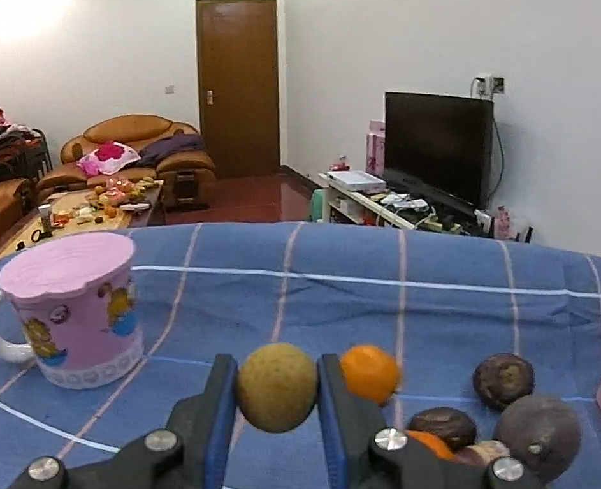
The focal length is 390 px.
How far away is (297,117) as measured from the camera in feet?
12.901

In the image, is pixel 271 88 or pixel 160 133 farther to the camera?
pixel 271 88

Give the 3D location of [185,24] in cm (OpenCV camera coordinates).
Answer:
(-118.4, -237.4, 357.7)

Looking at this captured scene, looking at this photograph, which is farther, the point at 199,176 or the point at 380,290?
the point at 199,176

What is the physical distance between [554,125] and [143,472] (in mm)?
1552

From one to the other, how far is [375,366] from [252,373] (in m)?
0.134

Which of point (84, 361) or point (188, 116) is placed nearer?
point (84, 361)

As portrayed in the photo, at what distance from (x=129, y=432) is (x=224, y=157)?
4225mm

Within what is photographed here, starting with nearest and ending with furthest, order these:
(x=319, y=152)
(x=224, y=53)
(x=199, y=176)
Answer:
(x=199, y=176) → (x=319, y=152) → (x=224, y=53)

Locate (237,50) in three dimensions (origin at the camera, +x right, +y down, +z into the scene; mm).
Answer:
(-655, -2125, 3862)

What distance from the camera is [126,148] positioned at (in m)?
3.140

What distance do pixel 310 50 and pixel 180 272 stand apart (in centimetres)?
353.3

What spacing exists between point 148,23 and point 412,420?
14.397 ft

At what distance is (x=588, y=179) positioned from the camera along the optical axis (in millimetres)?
1061

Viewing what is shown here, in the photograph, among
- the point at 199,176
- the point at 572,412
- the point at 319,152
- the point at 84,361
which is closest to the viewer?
the point at 572,412

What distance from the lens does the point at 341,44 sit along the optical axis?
2.735 metres

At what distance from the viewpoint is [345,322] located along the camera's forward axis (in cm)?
28.1

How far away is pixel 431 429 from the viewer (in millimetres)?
175

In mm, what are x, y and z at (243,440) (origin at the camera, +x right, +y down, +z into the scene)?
(-30, 107, 194)

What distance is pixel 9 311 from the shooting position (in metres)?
0.265

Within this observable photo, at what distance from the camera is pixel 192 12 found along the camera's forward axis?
355.9 cm

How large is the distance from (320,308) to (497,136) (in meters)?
1.524

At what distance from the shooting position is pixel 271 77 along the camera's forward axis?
13.388 feet
